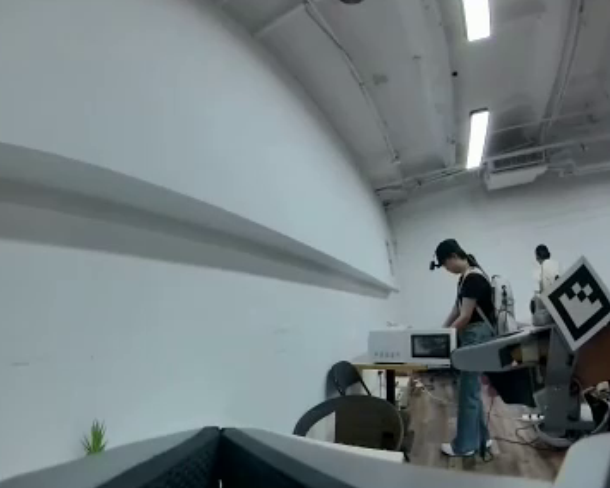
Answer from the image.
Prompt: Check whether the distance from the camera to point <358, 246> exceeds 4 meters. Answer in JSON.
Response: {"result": false}

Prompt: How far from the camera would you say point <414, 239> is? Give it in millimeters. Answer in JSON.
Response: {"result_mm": 4793}

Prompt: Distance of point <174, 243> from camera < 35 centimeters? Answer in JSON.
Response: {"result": false}

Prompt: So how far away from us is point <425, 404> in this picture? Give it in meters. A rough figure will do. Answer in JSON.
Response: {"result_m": 2.65}

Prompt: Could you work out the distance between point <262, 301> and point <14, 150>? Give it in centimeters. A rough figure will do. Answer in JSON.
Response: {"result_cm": 105}

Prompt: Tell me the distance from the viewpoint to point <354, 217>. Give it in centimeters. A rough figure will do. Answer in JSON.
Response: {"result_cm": 255}

